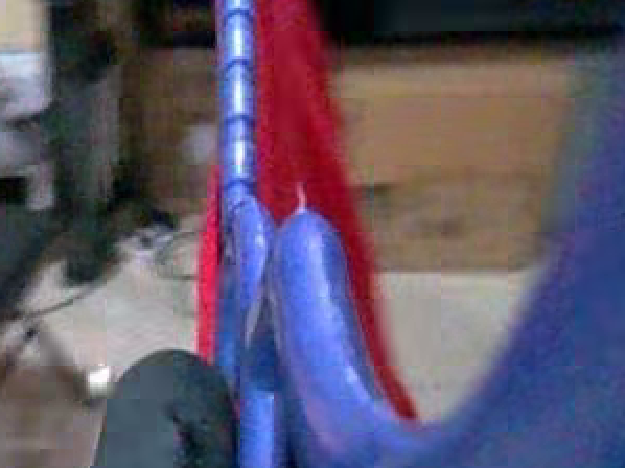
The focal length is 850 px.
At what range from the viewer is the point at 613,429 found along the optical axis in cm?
6.2

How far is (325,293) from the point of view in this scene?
79mm

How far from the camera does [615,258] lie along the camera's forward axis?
0.208 feet

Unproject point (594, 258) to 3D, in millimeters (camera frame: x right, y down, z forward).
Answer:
(20, 2, 64)

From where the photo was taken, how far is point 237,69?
140 millimetres

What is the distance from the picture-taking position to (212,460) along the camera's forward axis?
6.9 cm

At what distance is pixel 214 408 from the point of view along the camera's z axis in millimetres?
76

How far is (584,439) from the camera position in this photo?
0.063m

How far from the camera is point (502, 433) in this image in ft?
0.212

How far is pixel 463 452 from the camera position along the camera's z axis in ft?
0.220
